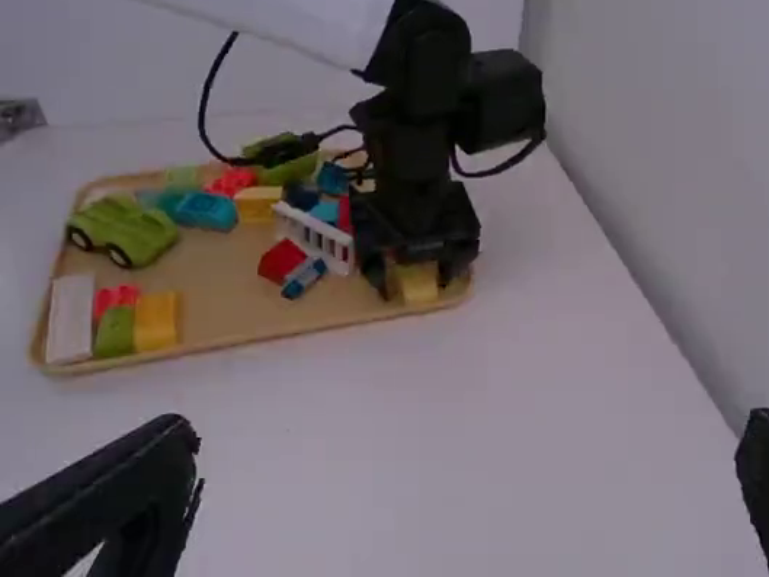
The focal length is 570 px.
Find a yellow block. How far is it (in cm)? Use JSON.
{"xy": [156, 308], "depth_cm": 48.7}
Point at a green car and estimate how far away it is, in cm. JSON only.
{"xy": [134, 234], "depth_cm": 54.4}
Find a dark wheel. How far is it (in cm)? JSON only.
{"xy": [79, 239], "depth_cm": 54.6}
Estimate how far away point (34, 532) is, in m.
0.061
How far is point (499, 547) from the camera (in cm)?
38.6
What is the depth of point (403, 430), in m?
0.445
